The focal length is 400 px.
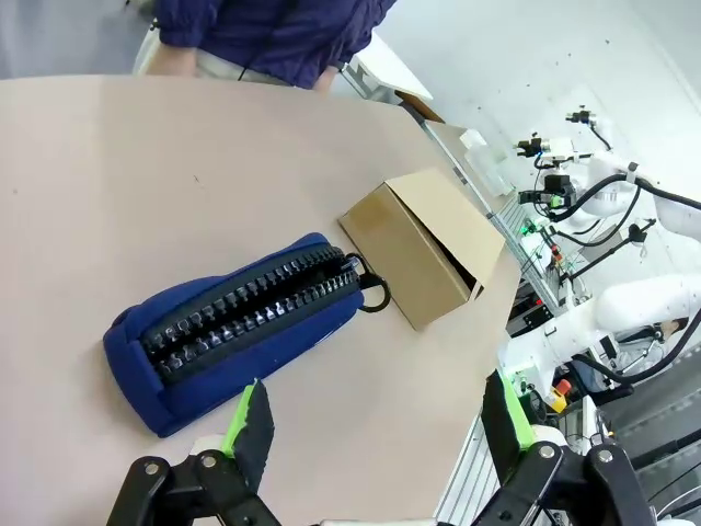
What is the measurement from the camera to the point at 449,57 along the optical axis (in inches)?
118.78

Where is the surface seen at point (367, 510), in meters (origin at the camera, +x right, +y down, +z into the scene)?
(0.015, 0.217, 0.314)

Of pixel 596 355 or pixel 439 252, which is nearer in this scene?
pixel 439 252

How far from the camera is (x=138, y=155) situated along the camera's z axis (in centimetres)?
34.0

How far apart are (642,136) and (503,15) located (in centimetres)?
152.0

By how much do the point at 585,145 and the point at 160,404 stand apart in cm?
343.5

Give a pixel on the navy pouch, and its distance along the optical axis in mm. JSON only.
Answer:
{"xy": [242, 330], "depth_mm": 224}

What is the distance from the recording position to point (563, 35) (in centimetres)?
251.0

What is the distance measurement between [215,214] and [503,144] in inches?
126.40

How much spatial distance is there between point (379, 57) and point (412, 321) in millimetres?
1135

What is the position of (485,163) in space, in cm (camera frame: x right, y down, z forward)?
(75.5, -58.8, 208.3)

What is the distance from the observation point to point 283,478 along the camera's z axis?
28.0 cm

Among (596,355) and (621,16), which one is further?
(621,16)

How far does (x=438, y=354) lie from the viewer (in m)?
0.531

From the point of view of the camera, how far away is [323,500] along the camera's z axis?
29.2 cm

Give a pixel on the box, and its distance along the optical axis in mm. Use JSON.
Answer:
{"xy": [422, 247], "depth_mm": 478}

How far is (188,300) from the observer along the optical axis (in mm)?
207

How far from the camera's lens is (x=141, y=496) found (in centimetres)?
8.0

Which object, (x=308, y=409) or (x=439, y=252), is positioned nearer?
(x=308, y=409)
